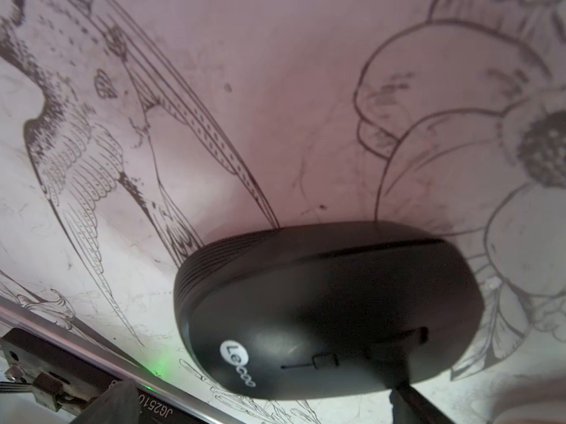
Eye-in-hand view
Is the breadth of the black mouse smaller than 2 centimeters? (yes/no)
Answer: no
Sanity check: how long is the black mouse really? Use cm.
Answer: The longest visible dimension of the black mouse is 9.1 centimeters.
